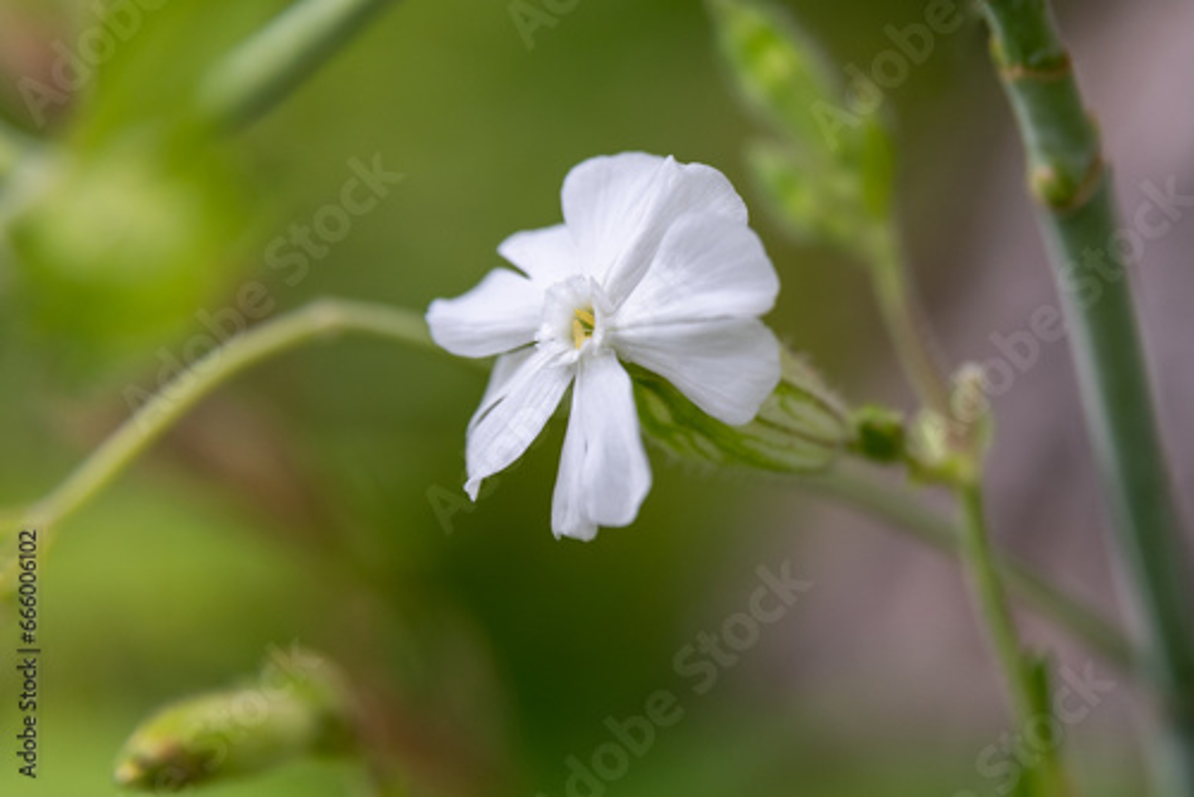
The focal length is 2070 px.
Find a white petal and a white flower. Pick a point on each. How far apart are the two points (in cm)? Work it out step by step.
White petal: at (600, 454), depth ≈ 13.5 cm
White flower: at (605, 316), depth ≈ 14.1 cm
Difference across the image ≈ 0.9 cm
Depth difference = 14.1 − 13.5 = 0.6 cm
Distance = √(difference across the image² + depth difference²) = √(0.9² + 0.6²) = 1.1 cm
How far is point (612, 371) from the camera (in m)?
0.139
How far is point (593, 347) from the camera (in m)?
0.140
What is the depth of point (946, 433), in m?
0.160
